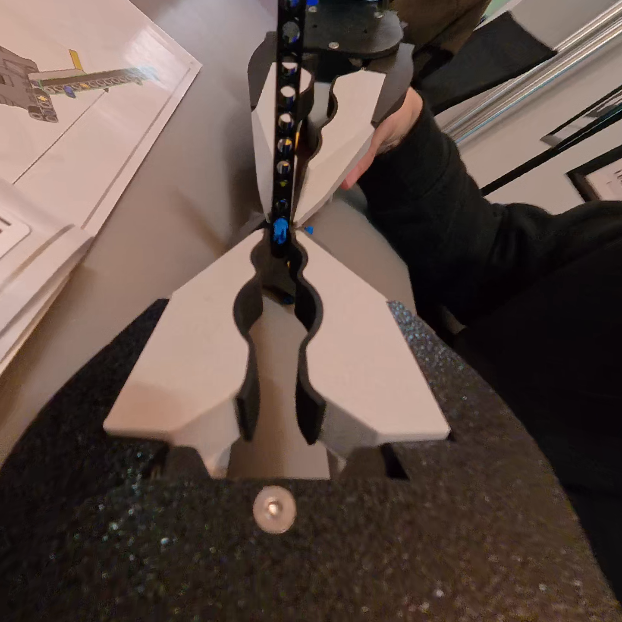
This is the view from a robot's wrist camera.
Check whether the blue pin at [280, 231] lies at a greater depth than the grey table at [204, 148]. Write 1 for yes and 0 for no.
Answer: 0
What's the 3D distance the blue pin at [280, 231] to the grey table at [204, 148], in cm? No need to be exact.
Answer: 11 centimeters.
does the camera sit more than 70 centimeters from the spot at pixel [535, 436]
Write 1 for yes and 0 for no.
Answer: 0
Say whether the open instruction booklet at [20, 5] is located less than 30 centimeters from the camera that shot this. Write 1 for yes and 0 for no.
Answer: 1
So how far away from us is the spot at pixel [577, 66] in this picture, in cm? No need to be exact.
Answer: 301 centimeters.
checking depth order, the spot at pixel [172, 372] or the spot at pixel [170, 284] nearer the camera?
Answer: The spot at pixel [172, 372].
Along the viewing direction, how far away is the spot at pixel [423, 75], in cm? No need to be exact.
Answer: 112 centimeters.
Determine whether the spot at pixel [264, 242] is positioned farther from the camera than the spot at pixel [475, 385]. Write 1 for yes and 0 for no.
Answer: 1
